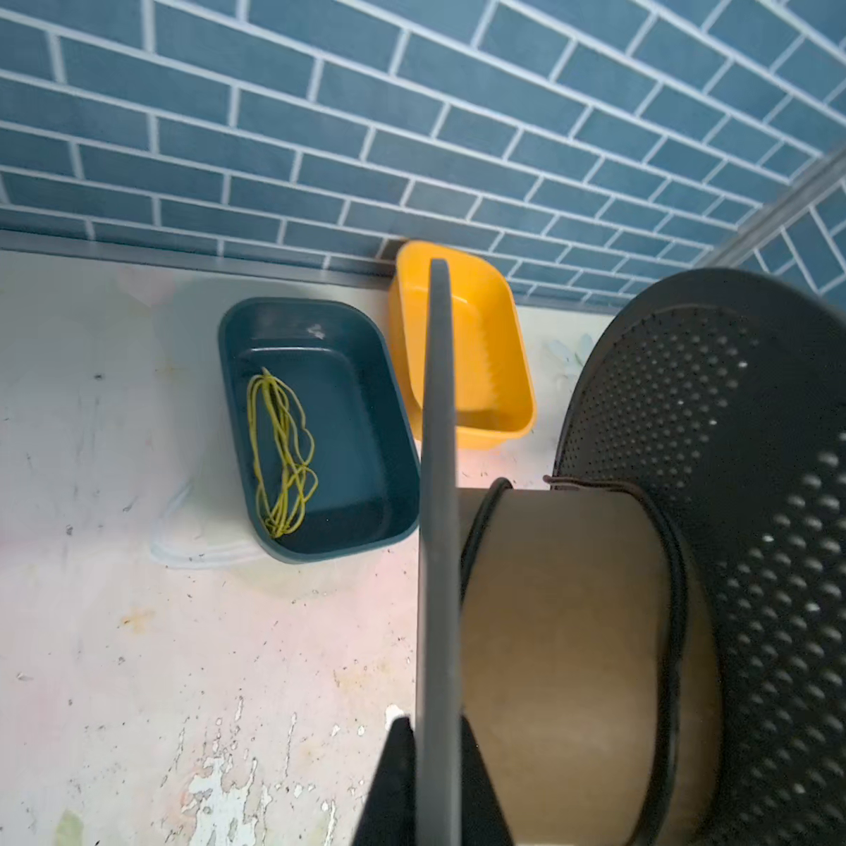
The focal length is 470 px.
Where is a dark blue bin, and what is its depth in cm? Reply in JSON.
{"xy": [314, 342], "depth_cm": 52.3}
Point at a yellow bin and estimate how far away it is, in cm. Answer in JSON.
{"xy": [493, 385], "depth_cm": 62.8}
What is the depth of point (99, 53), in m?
0.36
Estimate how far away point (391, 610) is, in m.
0.47
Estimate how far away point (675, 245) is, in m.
0.76
